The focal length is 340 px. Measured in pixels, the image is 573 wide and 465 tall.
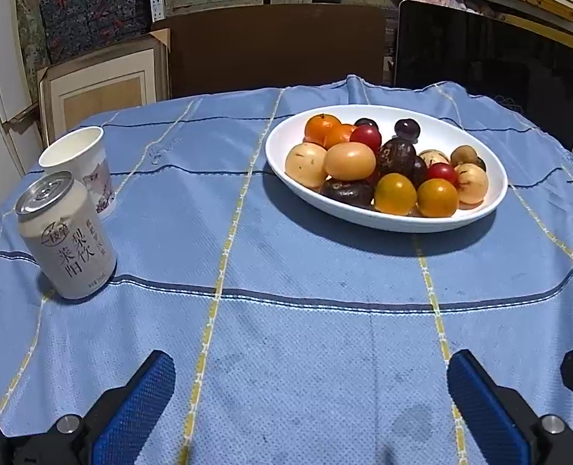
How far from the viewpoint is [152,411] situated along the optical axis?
0.088 meters

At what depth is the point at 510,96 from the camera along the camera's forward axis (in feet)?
3.572

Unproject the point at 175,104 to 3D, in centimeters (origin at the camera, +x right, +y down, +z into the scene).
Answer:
(-20.8, -24.1, 57.0)

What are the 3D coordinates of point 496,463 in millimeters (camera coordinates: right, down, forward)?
(52, 57, 56)

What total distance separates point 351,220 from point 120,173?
0.296 m

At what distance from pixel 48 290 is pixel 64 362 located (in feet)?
0.259

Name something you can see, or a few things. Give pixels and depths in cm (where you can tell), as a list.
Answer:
- white oval plate (283,142)
- paper cup (79,164): 26.2 cm
- drink can (67,238): 20.2 cm
- dark screen (490,61): 101.4 cm

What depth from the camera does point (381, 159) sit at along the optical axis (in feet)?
0.951

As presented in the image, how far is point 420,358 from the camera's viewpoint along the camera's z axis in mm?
190

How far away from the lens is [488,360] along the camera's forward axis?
0.596ft

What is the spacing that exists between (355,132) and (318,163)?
6.3 cm

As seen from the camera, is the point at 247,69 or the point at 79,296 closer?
the point at 79,296

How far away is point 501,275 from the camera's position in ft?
0.776

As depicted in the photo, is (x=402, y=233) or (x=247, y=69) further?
(x=247, y=69)

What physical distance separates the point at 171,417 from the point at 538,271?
312 mm

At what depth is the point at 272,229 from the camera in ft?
0.942

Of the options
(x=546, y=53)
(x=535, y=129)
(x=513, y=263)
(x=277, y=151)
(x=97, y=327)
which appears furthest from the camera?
(x=546, y=53)

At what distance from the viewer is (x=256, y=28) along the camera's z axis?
3.582ft
